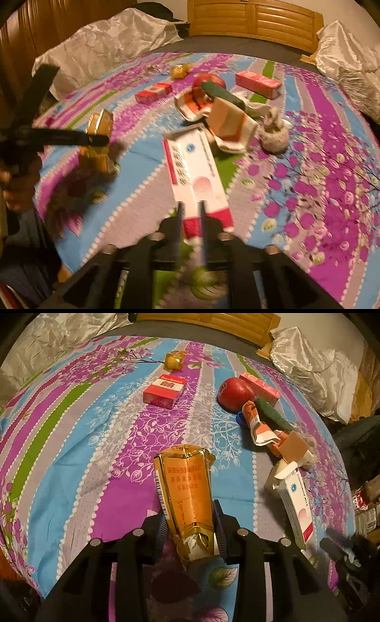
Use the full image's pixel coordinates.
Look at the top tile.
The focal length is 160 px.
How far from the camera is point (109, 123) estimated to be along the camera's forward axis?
22.9 cm

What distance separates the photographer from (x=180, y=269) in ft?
0.412

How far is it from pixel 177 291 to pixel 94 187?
187 mm

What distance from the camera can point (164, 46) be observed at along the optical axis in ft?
4.011

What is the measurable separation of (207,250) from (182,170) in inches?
4.47

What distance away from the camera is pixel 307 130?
9.71 inches

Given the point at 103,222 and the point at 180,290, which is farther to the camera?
the point at 103,222

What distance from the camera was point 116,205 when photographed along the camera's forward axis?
18.6cm

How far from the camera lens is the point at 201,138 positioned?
19.5 cm

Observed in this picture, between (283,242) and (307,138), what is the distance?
0.200 metres

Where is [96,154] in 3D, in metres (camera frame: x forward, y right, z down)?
(0.197, -0.134, -0.003)

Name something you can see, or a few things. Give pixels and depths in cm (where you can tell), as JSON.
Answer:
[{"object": "long red box", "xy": [257, 84], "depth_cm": 36.1}, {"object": "grey fluff ball", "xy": [273, 134], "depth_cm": 20.6}, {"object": "wooden headboard", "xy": [254, 17]}]

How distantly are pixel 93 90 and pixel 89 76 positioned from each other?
69.5 cm

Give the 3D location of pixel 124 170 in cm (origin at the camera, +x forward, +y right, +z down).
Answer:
(23.0, -10.3, 2.4)

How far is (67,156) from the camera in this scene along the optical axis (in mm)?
270

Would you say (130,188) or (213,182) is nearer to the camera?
(213,182)

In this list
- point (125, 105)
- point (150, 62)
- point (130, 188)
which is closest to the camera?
point (130, 188)

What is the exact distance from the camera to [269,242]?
0.438ft
